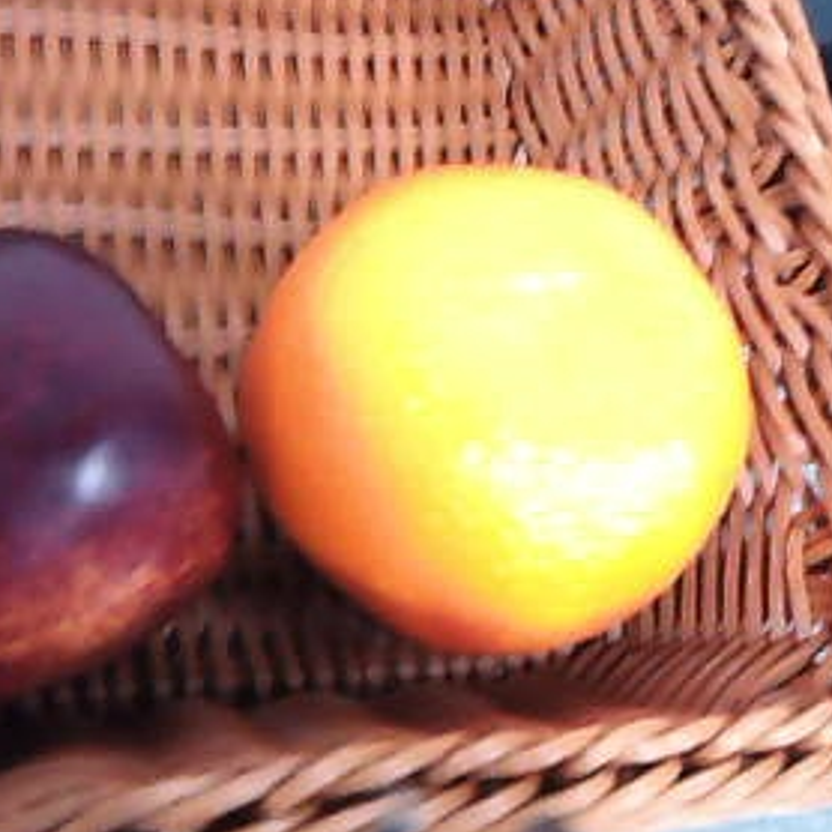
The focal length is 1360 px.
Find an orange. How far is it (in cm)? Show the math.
Pixel: (492, 402)
Opposite edges: (324, 228), (671, 576)
Apparent size = sqrt((671 - 324)^2 + (576 - 228)^2) = 491 px
Physical size ≈ 7.2 cm
Distance = focal length * physical size / apparent size = 1360 * 7.2 / 491 = 19.9 cm
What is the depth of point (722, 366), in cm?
19.8
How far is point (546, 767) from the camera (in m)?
0.18
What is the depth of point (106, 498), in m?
0.17
